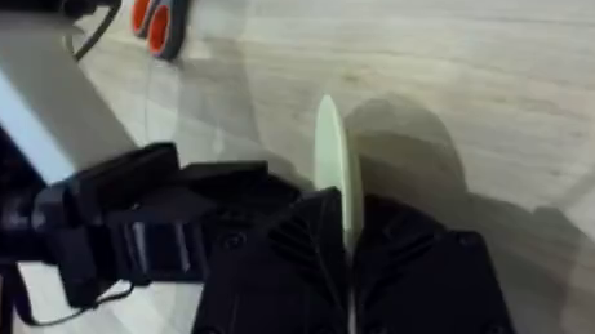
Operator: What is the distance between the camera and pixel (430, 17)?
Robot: Pixel (430, 17) is at a depth of 221 mm.
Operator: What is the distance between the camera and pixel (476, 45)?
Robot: Pixel (476, 45) is at a depth of 203 mm.
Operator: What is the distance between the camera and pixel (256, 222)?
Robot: Pixel (256, 222) is at a depth of 227 mm.
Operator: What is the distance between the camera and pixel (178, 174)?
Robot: Pixel (178, 174) is at a depth of 287 mm.
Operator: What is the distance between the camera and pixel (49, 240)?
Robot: Pixel (49, 240) is at a depth of 237 mm.
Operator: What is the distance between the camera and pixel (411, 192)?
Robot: Pixel (411, 192) is at a depth of 230 mm.
